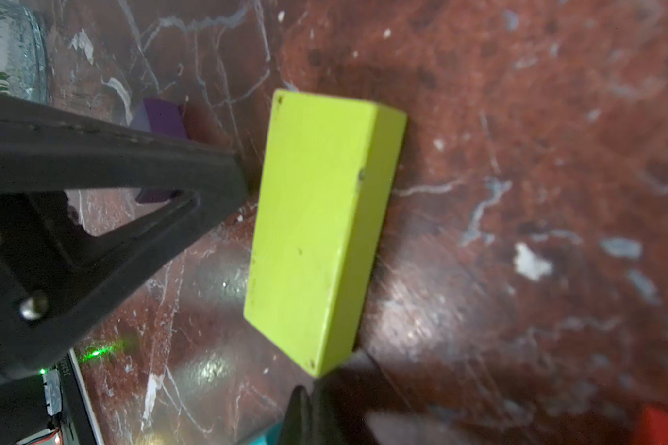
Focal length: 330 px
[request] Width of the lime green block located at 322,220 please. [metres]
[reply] 0.03 metres
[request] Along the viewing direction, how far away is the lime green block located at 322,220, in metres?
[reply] 0.07 metres
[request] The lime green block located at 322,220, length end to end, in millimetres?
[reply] 59 millimetres
